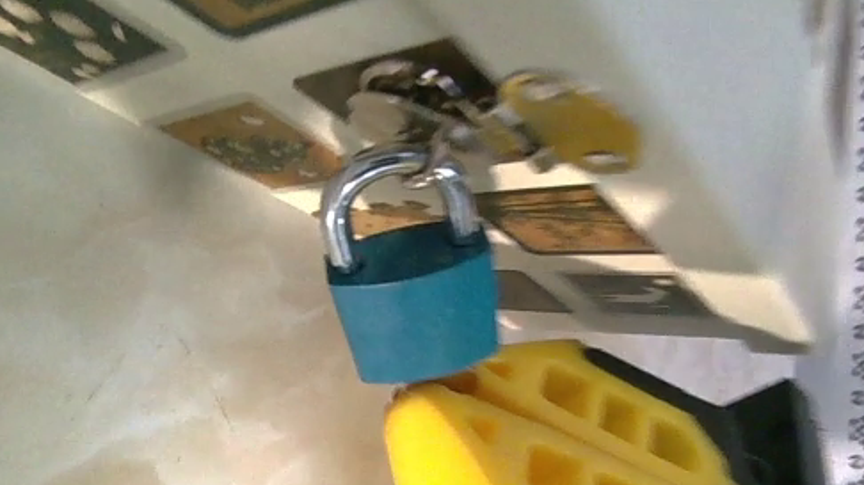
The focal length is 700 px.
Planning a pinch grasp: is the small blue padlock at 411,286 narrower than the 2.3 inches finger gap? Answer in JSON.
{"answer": true}
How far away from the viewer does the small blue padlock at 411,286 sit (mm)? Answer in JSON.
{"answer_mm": 99}
